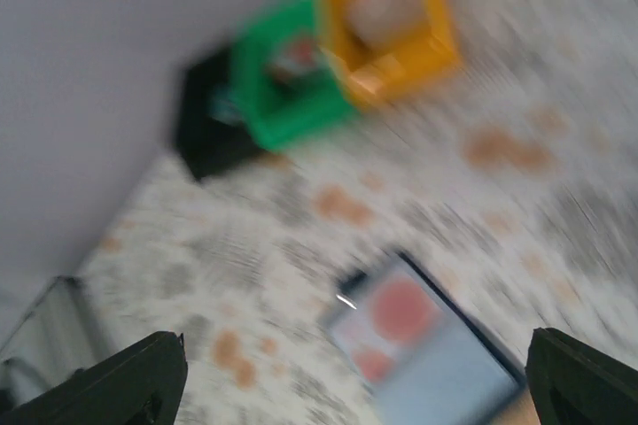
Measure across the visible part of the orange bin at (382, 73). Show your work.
Real span ≈ 13.1 cm
Edges: (328, 58), (452, 27)
Span in pixels = √((452 − 328)² + (58 − 27)²) = 128 px
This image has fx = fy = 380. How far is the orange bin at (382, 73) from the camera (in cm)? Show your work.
Distance = focal length × real span ÷ span in pixels = 380 × 13.1 ÷ 128 = 38.9 cm
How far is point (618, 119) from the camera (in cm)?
31.4
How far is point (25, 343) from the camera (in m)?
0.59
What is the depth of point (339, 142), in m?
0.45
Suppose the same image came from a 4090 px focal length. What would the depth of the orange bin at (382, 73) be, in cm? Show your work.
Distance = focal length × real span ÷ span in pixels = 4090 × 13.1 ÷ 128 = 418.6 cm
